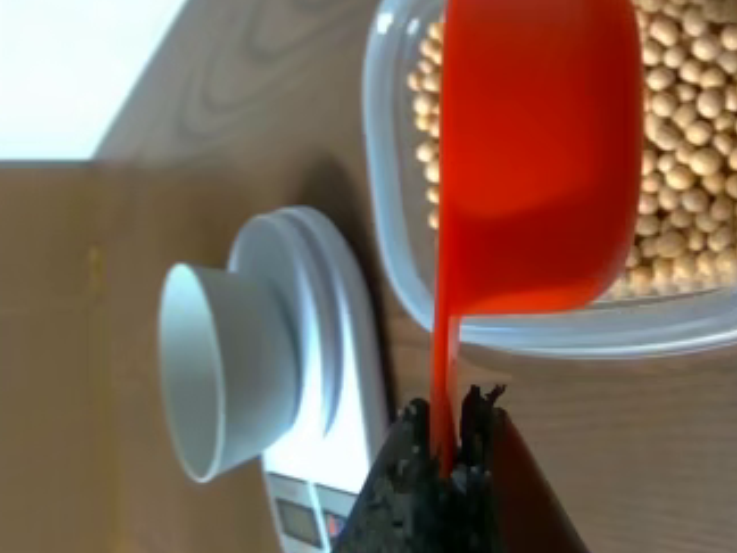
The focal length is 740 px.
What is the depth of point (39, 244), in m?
1.096
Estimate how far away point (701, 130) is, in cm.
18.1
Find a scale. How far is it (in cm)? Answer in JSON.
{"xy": [290, 249], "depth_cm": 40.1}
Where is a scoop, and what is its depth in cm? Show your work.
Pixel: (542, 46)
Edges: (439, 209), (635, 216)
Apparent size = √((635 - 439)² + (216 - 209)²) = 196 px
Real size ≈ 2.8 cm
Distance = focal length · real size / apparent size = 740 · 2.8 / 196 = 10.6 cm
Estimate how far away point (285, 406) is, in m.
0.388
